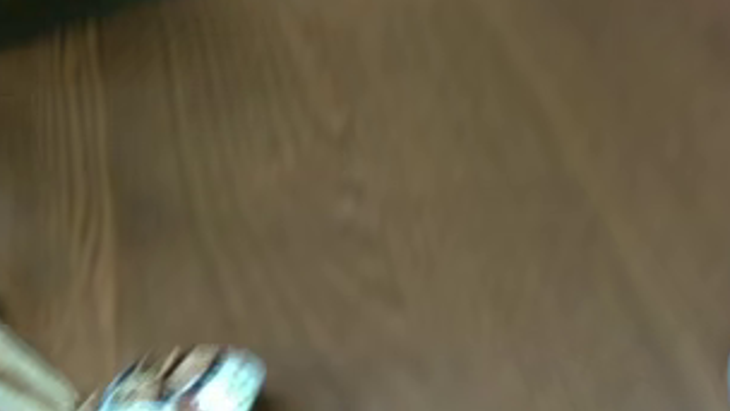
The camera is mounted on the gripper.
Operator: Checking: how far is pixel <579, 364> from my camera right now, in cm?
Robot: The camera is 29.8 cm from pixel <579, 364>.
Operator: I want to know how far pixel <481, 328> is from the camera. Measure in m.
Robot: Estimated at 0.314 m.
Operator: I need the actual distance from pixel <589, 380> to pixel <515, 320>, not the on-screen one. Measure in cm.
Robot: Straight line: 3.7 cm.
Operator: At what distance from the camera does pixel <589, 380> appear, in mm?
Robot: Maybe 294 mm.
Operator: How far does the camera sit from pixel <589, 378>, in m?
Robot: It's 0.295 m away.
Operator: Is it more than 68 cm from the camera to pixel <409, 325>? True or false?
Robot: False
